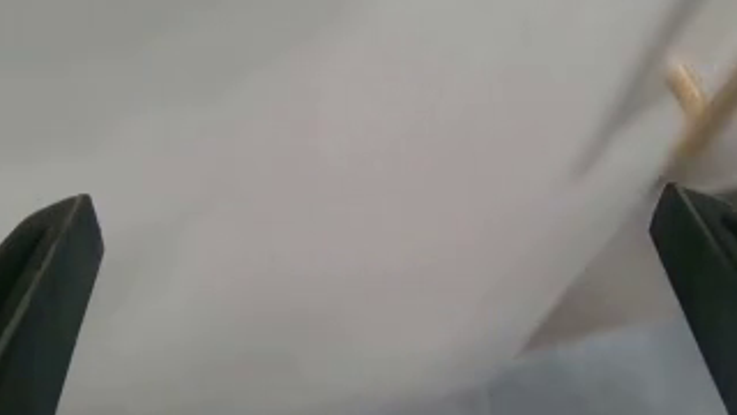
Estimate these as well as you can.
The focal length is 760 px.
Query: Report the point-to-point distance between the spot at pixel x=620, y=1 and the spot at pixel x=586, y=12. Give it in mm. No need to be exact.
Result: ~13 mm
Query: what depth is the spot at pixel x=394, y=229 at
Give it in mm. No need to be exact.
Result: ~380 mm
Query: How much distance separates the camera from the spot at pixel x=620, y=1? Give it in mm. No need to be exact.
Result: ~278 mm
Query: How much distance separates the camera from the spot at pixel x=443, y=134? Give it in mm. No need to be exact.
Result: ~318 mm
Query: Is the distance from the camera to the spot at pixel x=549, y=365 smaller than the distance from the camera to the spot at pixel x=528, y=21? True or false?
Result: false
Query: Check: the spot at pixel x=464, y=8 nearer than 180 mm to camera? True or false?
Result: false
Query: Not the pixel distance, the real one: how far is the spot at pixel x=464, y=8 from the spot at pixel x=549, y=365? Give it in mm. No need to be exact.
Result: ~648 mm
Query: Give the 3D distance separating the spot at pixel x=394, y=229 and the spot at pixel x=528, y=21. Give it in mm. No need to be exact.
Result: ~140 mm
